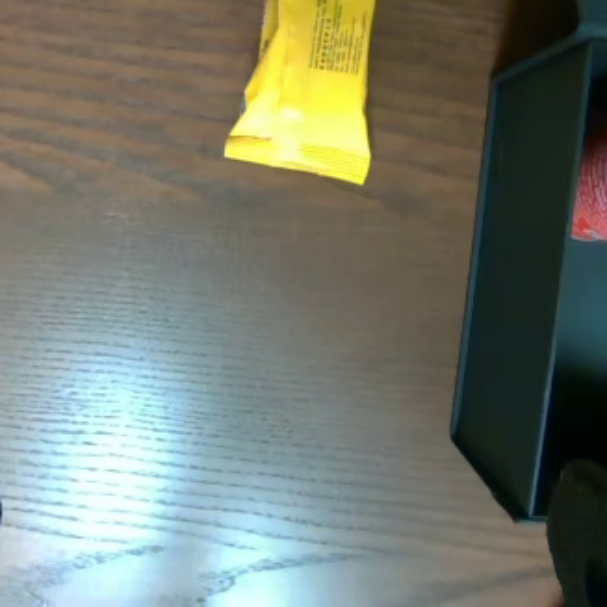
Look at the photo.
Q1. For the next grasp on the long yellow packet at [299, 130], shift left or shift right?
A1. Right, I think.

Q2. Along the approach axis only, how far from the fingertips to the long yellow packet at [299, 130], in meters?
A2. It's 0.19 meters.

